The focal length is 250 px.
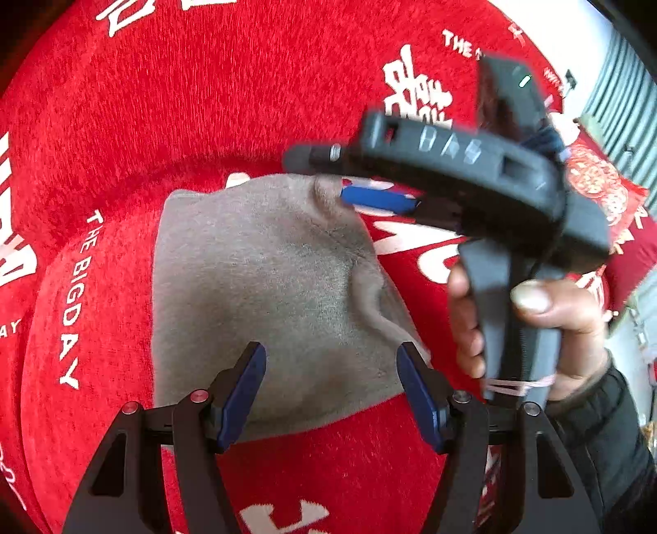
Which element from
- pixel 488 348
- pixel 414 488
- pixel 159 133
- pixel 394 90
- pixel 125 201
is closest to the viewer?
pixel 488 348

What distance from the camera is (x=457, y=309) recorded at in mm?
132

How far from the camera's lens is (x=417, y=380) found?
0.289 feet

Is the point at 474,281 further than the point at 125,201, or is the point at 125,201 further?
the point at 125,201

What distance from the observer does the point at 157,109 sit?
0.199 m

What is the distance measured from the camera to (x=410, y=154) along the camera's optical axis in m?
0.076

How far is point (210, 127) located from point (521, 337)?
0.360 m

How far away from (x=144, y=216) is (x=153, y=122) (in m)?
0.137

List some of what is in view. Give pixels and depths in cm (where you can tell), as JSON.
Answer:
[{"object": "red blanket", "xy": [205, 103], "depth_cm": 22.4}, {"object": "red patterned pillow", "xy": [604, 185]}, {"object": "small grey garment", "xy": [263, 284]}]

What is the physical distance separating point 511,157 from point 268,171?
0.349 metres

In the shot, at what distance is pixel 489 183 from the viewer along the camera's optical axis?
0.069m

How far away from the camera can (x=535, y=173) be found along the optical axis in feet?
0.204

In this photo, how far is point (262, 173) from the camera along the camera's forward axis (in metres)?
0.349

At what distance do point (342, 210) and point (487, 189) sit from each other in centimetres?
16.1

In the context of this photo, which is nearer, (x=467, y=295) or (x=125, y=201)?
(x=467, y=295)

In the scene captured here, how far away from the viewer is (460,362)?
0.446 ft

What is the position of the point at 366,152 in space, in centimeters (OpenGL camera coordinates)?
(1.2, 4.5, -8.0)

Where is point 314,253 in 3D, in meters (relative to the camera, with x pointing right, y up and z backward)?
(-0.014, 0.022, -0.206)
